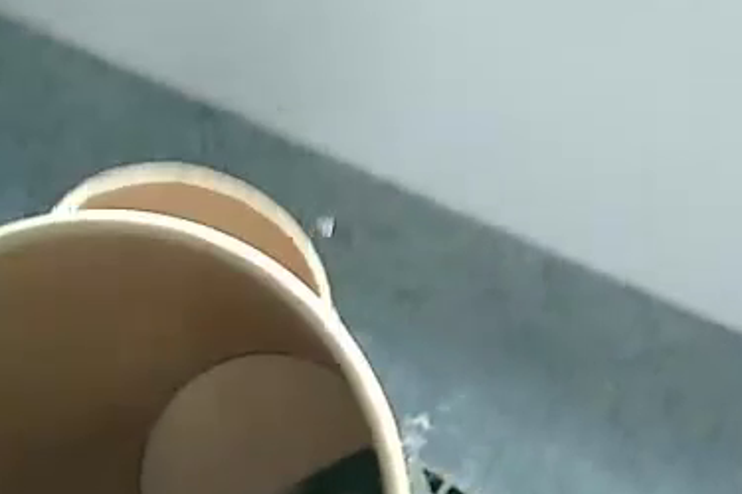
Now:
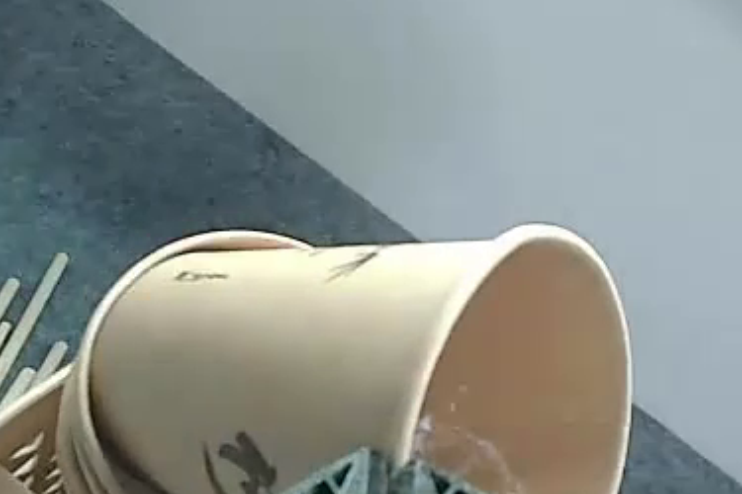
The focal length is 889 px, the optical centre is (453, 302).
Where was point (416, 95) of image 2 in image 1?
[326, 28]
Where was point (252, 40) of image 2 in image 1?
[159, 16]
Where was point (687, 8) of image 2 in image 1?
out of view
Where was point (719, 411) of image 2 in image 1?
[696, 267]
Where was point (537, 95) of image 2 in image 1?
out of view
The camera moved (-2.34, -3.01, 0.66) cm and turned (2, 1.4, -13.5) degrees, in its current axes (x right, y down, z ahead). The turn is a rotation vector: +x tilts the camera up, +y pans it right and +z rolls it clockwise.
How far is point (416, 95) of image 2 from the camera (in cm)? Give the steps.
Match in image 1: (326, 28)
Lens distortion: small
Without the rotation = (326, 28) rotated by (-2, -1.4, 13.5) degrees = (369, 36)
Disparity in y = 36 - 95 = -59 px
Pixels from centre = 36 - 302 = -266 px
Depth = (focal length * move down - pixels from centre * move ahead) / disparity = (889 * (-3.01) - (-266) * 0.66) / (-59) = (-2675.89 - (-175.56)) / (-59) = -2500.33 / (-59) = 42.4 cm
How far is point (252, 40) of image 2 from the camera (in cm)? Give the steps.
Match in image 1: (159, 16)
Lens distortion: small
Without the rotation = (159, 16) rotated by (-2, -1.4, 13.5) degrees = (210, -15)
Disparity in y = -15 - 40 = -55 px
Pixels from centre = -15 - 302 = -317 px
Depth = (focal length * move down - pixels from centre * move ahead) / disparity = (889 * (-3.01) - (-317) * 0.66) / (-55) = (-2675.89 - (-209.22)) / (-55) = -2466.67 / (-55) = 44.8 cm
